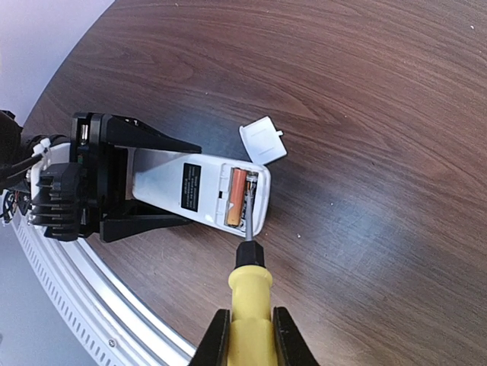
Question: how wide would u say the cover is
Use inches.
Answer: 1.6 inches

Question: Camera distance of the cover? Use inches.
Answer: 10.4 inches

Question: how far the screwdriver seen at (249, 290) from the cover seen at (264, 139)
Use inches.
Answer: 7.6 inches

